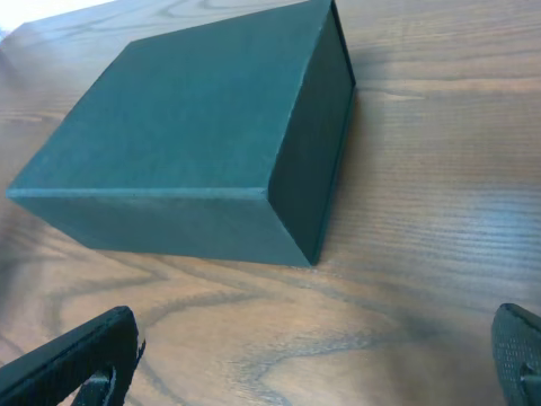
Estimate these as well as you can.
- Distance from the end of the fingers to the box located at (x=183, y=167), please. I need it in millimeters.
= 138
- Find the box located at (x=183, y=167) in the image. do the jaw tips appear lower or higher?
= lower
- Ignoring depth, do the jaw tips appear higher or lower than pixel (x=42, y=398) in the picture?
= higher
